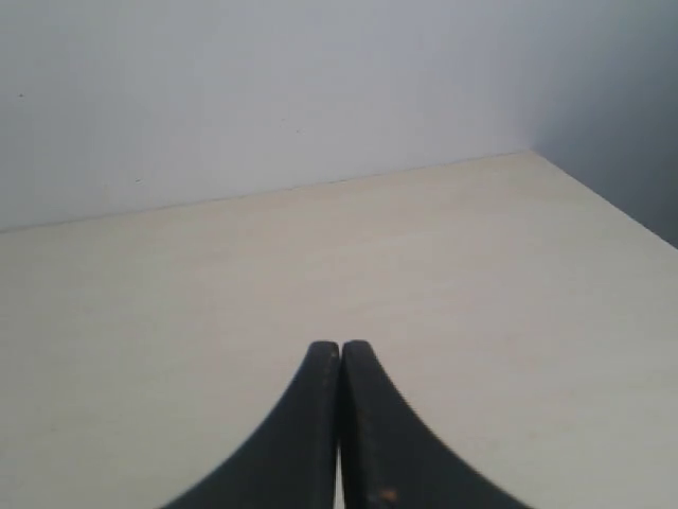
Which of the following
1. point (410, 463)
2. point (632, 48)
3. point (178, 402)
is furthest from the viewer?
point (632, 48)

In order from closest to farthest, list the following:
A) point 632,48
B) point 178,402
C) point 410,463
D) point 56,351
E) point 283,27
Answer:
point 410,463
point 178,402
point 56,351
point 283,27
point 632,48

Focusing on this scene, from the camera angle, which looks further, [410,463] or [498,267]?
[498,267]

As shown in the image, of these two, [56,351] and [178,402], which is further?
[56,351]

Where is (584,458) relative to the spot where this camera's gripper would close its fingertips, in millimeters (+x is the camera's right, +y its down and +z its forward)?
(156, 109, 212)

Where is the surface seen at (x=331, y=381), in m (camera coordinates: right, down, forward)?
(-0.001, 0.027, 0.096)

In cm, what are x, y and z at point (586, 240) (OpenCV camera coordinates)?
(25.1, 0.5, 53.0)

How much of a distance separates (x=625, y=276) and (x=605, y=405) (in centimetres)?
16.0

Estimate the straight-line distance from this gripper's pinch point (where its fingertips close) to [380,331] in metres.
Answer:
0.329

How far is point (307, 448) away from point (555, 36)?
2.209 ft

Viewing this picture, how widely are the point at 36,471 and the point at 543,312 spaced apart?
40.2 cm

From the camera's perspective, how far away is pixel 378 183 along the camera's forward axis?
0.674m

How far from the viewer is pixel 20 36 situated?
1.740 ft

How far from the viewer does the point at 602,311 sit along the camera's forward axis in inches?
17.43

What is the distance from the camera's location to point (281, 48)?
582 mm

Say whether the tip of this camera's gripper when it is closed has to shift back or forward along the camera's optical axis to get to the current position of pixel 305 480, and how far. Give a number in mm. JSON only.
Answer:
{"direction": "back", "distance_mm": 54}

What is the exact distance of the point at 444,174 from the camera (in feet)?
2.236

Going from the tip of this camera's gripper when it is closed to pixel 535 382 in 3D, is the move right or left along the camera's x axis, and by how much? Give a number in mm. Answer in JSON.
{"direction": "right", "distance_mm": 146}

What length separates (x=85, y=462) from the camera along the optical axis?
0.360 metres

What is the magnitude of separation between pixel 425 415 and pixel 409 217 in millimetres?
272

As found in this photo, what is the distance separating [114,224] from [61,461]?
334 millimetres

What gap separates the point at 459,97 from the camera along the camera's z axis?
2.146ft

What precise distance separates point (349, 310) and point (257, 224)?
0.193 meters

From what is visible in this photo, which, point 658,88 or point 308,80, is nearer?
point 308,80

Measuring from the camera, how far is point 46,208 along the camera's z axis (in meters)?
0.640

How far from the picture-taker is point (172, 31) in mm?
552

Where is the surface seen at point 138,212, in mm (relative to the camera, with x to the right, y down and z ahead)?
(-251, -28, 660)
